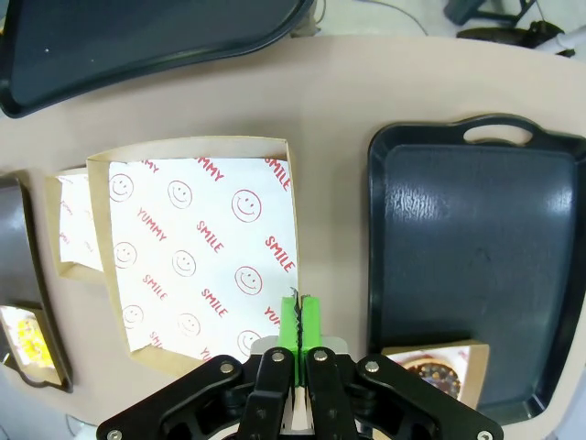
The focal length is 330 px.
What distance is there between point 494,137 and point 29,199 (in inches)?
24.81

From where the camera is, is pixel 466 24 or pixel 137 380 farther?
pixel 466 24

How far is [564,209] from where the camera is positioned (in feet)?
0.994

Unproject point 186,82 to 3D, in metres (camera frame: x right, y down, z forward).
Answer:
(-0.123, -0.161, 0.330)

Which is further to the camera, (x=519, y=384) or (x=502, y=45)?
(x=519, y=384)

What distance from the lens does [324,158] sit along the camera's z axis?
0.331 m

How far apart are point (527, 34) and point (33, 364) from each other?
5.198ft

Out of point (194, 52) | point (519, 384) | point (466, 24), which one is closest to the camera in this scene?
point (194, 52)

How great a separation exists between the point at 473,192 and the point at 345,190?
0.452 feet

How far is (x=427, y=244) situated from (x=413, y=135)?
0.114m

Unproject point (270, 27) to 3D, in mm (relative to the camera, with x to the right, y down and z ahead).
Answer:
(-17, -124, 181)

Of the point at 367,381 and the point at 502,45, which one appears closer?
the point at 367,381

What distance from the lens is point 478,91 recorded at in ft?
0.967

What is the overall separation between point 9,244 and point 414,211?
0.617 meters

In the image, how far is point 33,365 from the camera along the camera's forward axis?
1.440 feet

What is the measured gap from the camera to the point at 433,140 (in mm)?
306

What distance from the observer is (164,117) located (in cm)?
34.2

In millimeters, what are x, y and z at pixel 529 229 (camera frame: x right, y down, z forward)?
(264, 3, 314)

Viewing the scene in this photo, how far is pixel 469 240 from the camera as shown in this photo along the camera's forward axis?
325 mm

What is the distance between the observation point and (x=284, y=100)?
32.3cm

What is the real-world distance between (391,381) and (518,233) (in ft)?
1.057

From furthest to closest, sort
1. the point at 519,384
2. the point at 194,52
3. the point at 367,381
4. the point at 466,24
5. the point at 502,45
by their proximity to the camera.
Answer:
the point at 466,24 → the point at 519,384 → the point at 502,45 → the point at 194,52 → the point at 367,381

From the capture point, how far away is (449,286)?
0.338 metres
